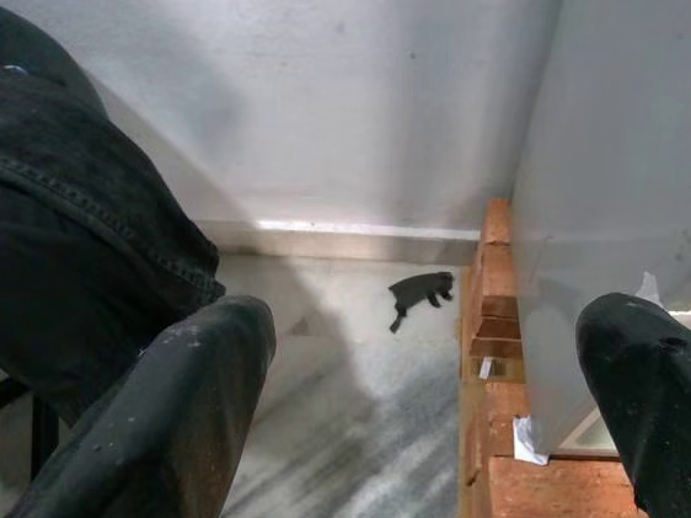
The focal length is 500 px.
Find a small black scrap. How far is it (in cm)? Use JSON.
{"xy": [421, 295], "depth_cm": 94.0}
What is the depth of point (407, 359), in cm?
87.5
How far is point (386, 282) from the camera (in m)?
0.96
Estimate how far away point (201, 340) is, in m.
0.07
